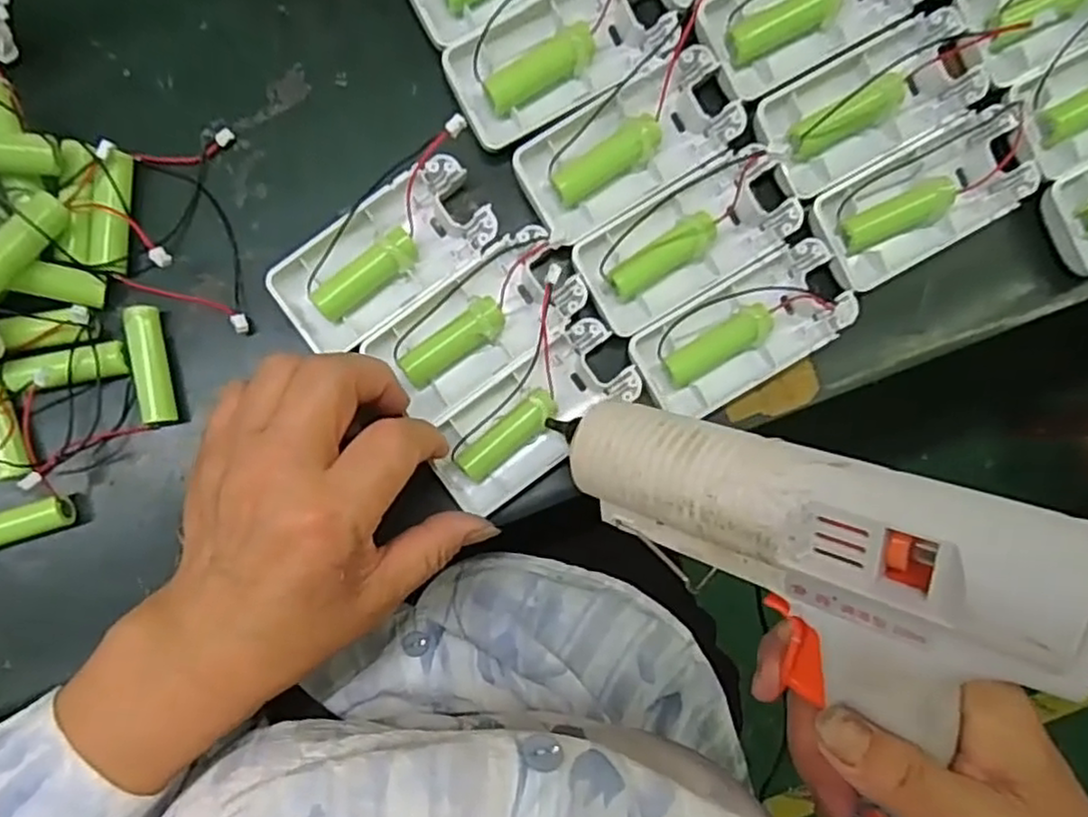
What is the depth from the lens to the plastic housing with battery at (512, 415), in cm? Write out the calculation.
Opposite edges: (455, 502), (629, 366)
Actual span parallel to the image plane ≈ 9.8 cm
Span in the image = sqrt((629 - 455)^2 + (502 - 366)^2) = 221 px
Focal length ≈ 710 px
Distance from the camera = focal length * actual span / span in the image = 710 * 9.8 / 221 = 31.5 cm
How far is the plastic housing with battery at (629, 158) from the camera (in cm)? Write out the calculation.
Opposite edges: (517, 181), (714, 58)
Actual span parallel to the image plane ≈ 9.9 cm
Span in the image = sqrt((714 - 517)^2 + (181 - 58)^2) = 232 px
Distance from the camera = focal length * actual span / span in the image = 710 * 9.9 / 232 = 30.3 cm
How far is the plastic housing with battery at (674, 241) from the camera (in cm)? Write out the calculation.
Opposite edges: (602, 318), (796, 202)
Actual span parallel to the image plane ≈ 9.8 cm
Span in the image = sqrt((796 - 602)^2 + (318 - 202)^2) = 226 px
Distance from the camera = focal length * actual span / span in the image = 710 * 9.8 / 226 = 30.8 cm
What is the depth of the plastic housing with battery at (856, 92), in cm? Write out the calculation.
Opposite edges: (759, 141), (963, 28)
Actual span parallel to the image plane ≈ 9.9 cm
Span in the image = sqrt((963 - 759)^2 + (141 - 28)^2) = 233 px
Distance from the camera = focal length * actual span / span in the image = 710 * 9.9 / 233 = 30.2 cm
